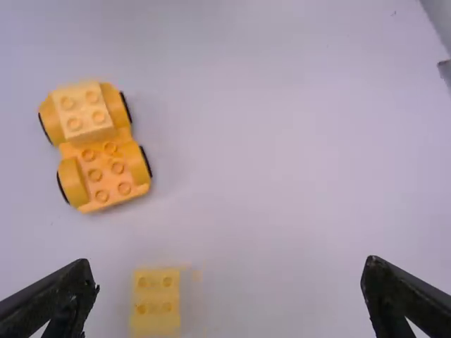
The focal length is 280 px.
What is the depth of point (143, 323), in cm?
17.8
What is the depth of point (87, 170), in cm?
19.2
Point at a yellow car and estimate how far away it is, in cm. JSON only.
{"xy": [103, 169], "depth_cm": 19.6}
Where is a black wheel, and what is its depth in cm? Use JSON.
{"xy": [141, 148], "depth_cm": 21.1}
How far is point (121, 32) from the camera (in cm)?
25.2
